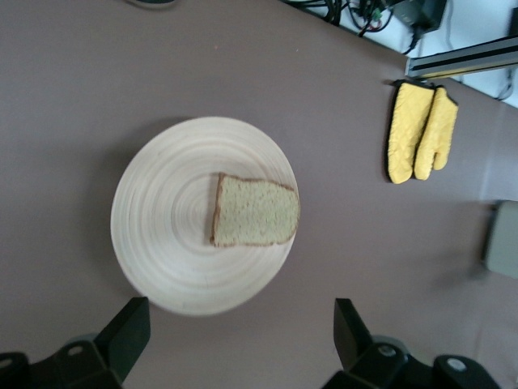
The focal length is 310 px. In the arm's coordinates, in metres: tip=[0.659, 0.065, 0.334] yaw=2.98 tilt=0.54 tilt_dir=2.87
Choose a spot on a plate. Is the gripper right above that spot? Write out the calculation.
Plate: pixel (163, 244)
Spot straight below the gripper: (137, 218)
Offset right in the picture ~ 0.034 m
Offset up in the picture ~ -0.046 m
Picture right, in the arm's axes = (cos(yaw), sin(yaw)) = (cos(2.98), sin(2.98)) = (-0.987, 0.161)
Picture up, in the arm's axes = (-sin(yaw), cos(yaw)) = (-0.161, -0.987)
Move = offset right * picture right + offset up * picture up = 0.034 * (-0.987, 0.161) + (-0.046) * (-0.161, -0.987) = (-0.026, 0.051) m
Target = tip + move = (0.659, 0.065) + (-0.026, 0.051) = (0.633, 0.116) m
Distance to move = sqrt((-0.026)**2 + 0.051**2) = 0.057 m
Lined up (within 0.02 m)? 0.057 >= 0.02, so no
